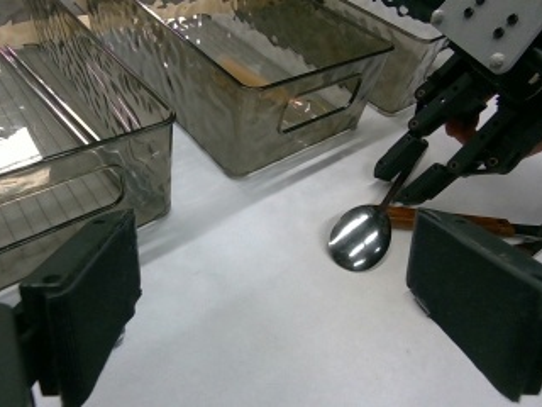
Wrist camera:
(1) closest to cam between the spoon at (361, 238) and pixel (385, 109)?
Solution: The spoon at (361, 238)
